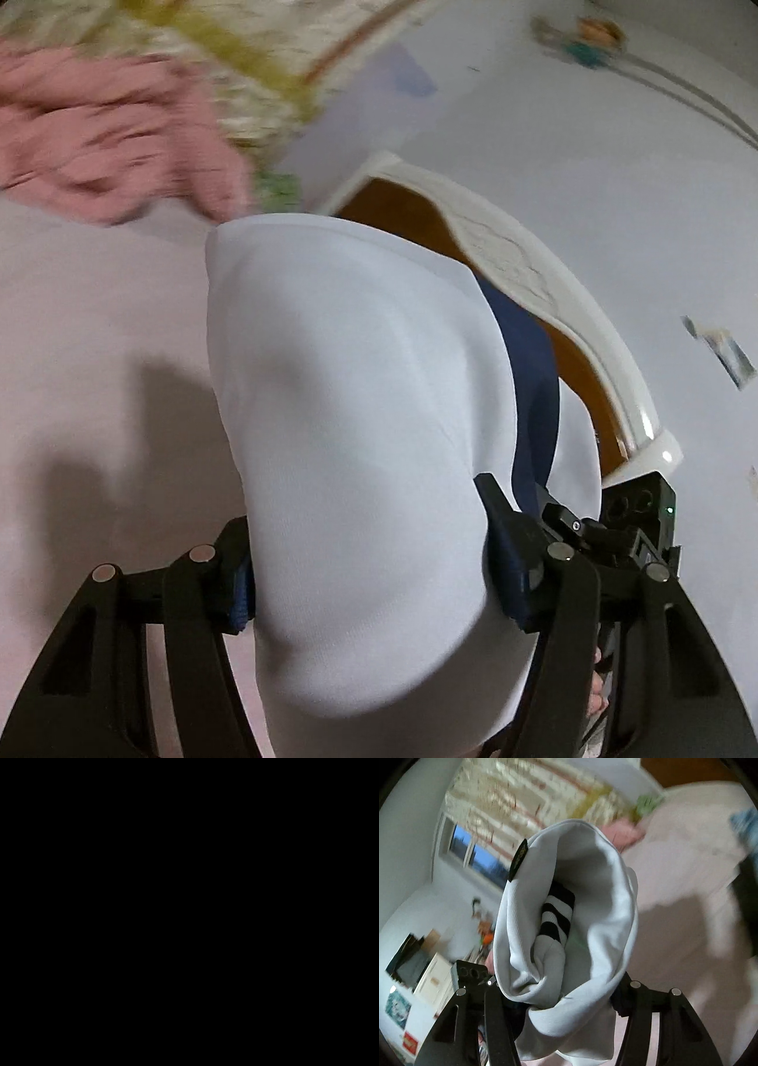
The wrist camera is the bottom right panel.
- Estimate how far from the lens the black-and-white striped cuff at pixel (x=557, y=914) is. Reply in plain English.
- Looks like 10 cm.
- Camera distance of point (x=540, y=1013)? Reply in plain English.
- Somewhere near 7 cm.
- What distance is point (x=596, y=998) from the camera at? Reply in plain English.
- About 7 cm from the camera.
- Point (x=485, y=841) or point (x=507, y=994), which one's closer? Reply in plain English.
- The nearer one is point (x=507, y=994).
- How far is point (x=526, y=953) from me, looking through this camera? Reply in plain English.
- Maybe 7 cm.
